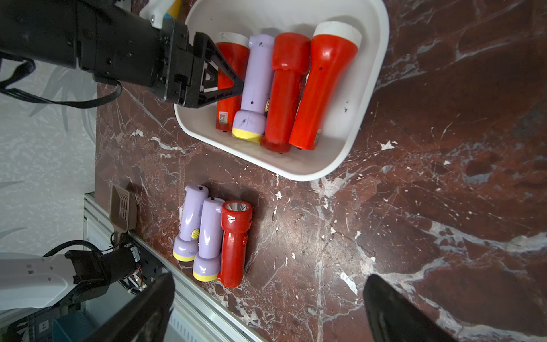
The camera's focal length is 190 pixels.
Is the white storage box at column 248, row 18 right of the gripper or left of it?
left

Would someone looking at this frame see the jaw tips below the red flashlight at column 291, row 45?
yes

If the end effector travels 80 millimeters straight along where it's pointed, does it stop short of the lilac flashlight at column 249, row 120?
yes

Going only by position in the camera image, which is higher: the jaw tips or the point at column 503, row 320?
the jaw tips

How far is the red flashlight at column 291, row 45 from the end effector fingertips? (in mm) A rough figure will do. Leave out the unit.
211

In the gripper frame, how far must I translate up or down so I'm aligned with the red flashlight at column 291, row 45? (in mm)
up 108

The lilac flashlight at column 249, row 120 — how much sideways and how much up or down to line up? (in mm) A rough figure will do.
left 23 / up 34

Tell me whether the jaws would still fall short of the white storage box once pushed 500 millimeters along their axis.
no

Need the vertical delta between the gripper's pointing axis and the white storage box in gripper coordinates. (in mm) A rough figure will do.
up 148

